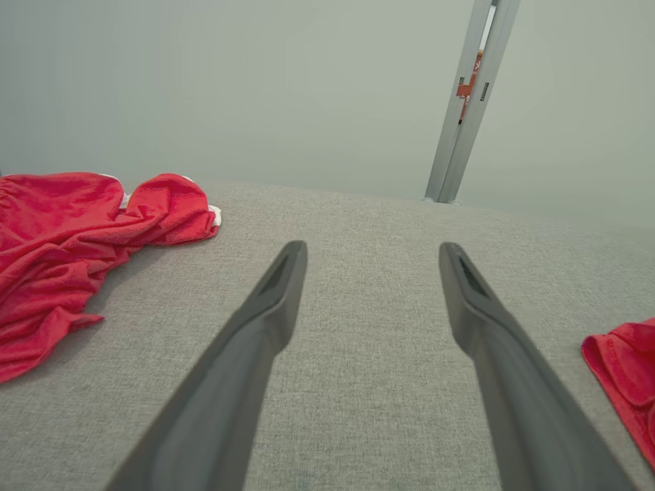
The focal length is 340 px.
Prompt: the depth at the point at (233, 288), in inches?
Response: Maybe 10.5 in.

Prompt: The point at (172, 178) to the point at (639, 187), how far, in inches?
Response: Straight line: 38.1 in.

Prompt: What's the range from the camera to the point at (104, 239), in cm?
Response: The depth is 24.6 cm.

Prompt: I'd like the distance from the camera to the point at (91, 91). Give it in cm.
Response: It's roughly 68.0 cm from the lens.

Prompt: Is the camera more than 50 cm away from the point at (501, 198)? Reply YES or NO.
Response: YES

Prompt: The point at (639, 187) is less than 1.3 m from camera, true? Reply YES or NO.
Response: YES

